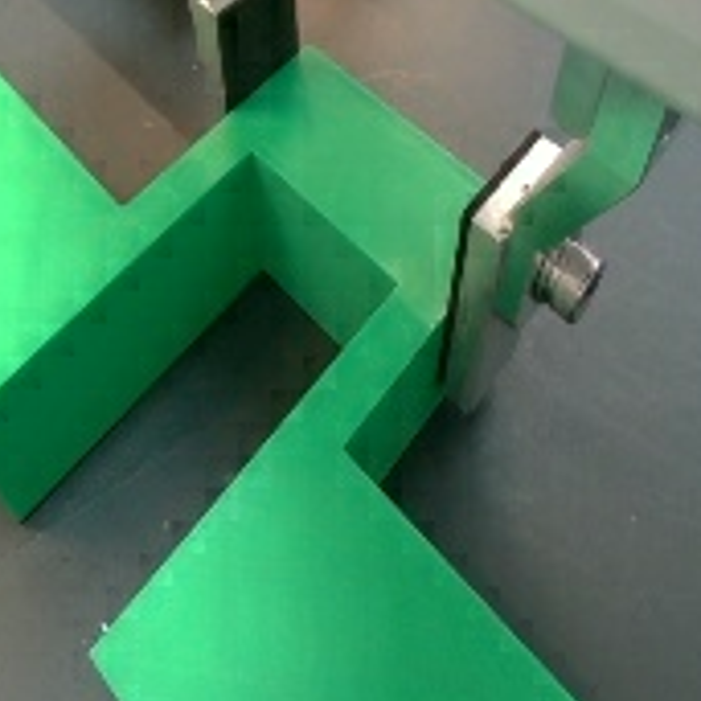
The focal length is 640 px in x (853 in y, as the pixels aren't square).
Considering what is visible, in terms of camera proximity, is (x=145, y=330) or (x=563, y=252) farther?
(x=145, y=330)

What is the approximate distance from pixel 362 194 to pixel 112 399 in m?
0.067

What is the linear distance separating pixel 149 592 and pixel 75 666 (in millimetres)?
28

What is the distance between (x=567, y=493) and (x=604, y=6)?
90 millimetres

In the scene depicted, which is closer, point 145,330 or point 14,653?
point 14,653

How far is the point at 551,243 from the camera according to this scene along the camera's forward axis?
0.381 ft

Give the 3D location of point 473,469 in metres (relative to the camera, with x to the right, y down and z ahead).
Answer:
(0.027, 0.020, 0.141)

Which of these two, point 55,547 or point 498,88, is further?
point 498,88

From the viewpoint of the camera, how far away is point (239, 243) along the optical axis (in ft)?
0.550

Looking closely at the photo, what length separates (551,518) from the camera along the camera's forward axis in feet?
0.448

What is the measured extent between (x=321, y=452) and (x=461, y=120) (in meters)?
0.101

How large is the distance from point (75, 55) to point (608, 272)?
0.538 feet

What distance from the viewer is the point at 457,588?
10.9 cm

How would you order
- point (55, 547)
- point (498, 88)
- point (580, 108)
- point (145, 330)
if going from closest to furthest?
point (580, 108)
point (55, 547)
point (145, 330)
point (498, 88)

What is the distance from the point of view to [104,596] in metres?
0.127

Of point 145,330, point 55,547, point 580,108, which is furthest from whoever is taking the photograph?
point 145,330

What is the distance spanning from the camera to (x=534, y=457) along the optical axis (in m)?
0.143

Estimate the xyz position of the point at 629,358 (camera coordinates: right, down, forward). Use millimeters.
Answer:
(66, 2, 154)

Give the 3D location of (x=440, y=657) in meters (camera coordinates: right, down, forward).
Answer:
(0.015, 0.038, 0.104)

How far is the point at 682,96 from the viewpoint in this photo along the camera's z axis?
6.5 cm

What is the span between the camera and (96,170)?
17.7 cm

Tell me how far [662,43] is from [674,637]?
9.6 centimetres

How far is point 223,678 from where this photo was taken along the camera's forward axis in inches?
4.02
